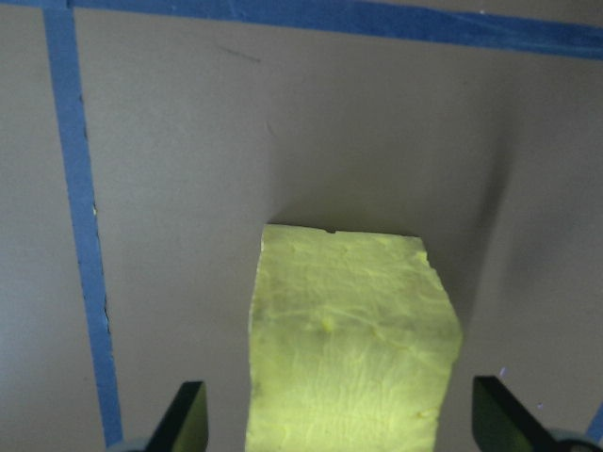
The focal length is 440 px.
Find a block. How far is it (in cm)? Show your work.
Position in the image: (350, 344)
Edge pixels: (248, 338), (460, 344)
Apparent span = √((460 − 248)² + (344 − 338)²) = 212 px
True span ≈ 5.9 cm
Distance = focal length × true span ÷ apparent span = 440 × 5.9 ÷ 212 = 12.2 cm
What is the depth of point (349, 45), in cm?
14.2
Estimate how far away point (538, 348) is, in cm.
19.6
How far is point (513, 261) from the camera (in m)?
0.176
